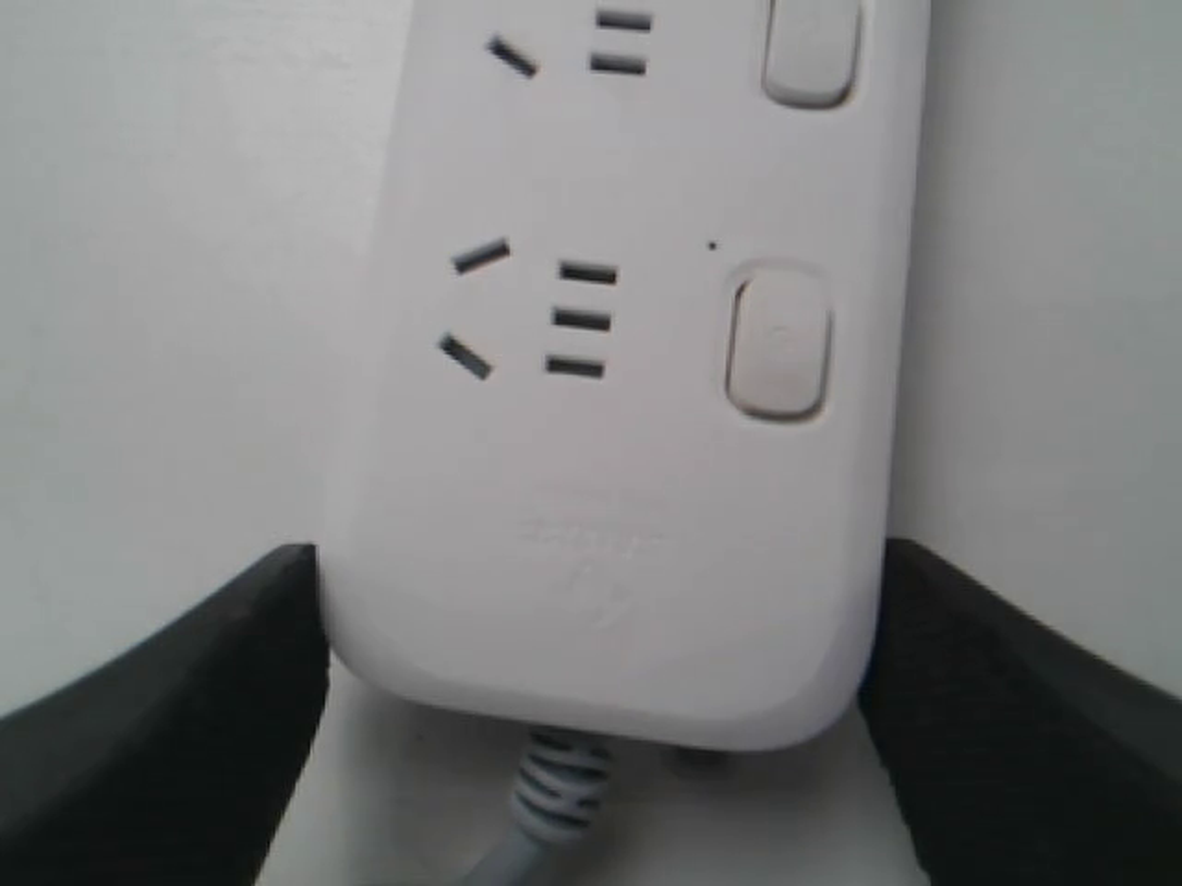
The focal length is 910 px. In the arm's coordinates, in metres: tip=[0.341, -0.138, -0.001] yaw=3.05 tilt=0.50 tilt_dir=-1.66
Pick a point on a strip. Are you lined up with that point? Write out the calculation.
Strip: at (612, 462)
Spot straight below the gripper: (600, 644)
Error right in the picture ≈ 0.001 m
Error up in the picture ≈ 0.023 m
Picture right, in the arm's axes = (cos(yaw), sin(yaw)) = (cos(3.05), sin(3.05)) = (-0.996, 0.091)
Picture up, in the arm's axes = (-sin(yaw), cos(yaw)) = (-0.091, -0.996)
Move = error right × picture right + error up × picture up = 0.001 × (-0.996, 0.091) + 0.023 × (-0.091, -0.996) = (-0.003, -0.023) m
Target = tip + move = (0.341, -0.138) + (-0.003, -0.023) = (0.338, -0.161) m
Distance to move = √((-0.003)² + (-0.023)²) = 0.023 m
Lined up (within 0.02 m)? 0.023 ≥ 0.02, so no
